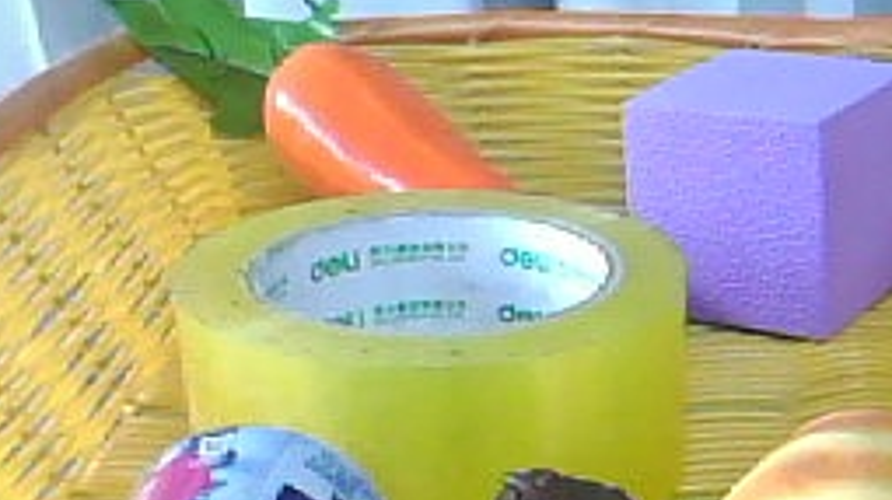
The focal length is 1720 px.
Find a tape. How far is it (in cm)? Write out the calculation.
Location: (470, 340)
Endpoints: (187, 386), (680, 386)
Span in the image = 680 − 187 = 493 px
Actual span ≈ 10.1 cm
Distance from the camera = focal length × actual span / span in the image = 1720 × 10.1 / 493 = 35.2 cm
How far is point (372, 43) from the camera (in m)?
0.541
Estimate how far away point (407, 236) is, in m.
0.413
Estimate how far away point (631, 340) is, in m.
0.348
